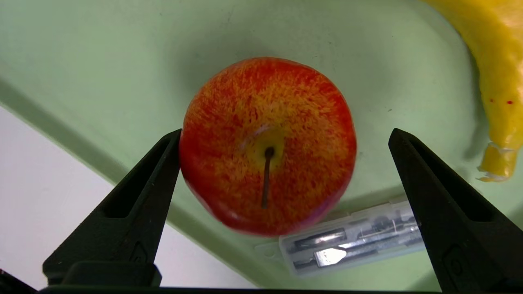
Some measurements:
If this photo were rotated 180 degrees, which side of the yellow banana would the apple be on: right or left? Answer: Right.
If the apple were in the middle of the frame, which direction, left or right, would the camera turn to put the yellow banana there instead? Answer: Right.
